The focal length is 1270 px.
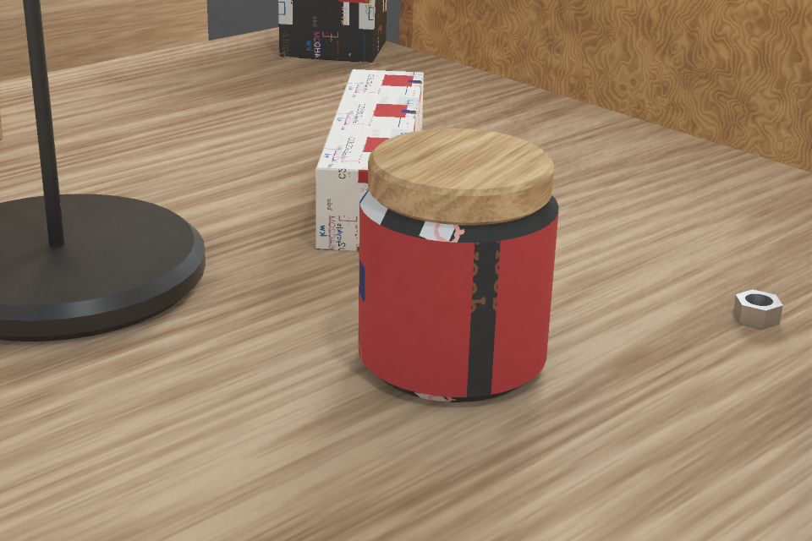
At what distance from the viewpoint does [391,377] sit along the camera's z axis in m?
0.527

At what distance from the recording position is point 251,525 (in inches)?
17.68

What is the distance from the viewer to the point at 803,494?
1.556 feet

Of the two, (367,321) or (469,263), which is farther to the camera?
(367,321)

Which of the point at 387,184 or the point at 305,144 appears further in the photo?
the point at 305,144

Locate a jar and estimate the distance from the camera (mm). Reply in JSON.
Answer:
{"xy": [456, 263], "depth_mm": 495}

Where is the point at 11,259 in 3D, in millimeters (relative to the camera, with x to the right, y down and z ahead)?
(-186, -5, 602)

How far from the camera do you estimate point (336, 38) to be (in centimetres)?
97.6

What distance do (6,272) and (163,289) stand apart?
2.90 inches

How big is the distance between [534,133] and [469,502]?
419mm

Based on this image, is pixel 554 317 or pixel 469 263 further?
pixel 554 317

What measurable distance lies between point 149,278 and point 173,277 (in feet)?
0.040

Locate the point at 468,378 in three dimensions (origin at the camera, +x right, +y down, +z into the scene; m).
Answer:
(0.025, 0.044, 0.517)

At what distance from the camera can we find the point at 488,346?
512mm

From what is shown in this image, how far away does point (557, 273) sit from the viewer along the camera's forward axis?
0.644m

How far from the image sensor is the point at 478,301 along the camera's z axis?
50.2 centimetres

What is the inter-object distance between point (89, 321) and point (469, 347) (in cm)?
17.4

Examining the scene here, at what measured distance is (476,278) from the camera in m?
0.498
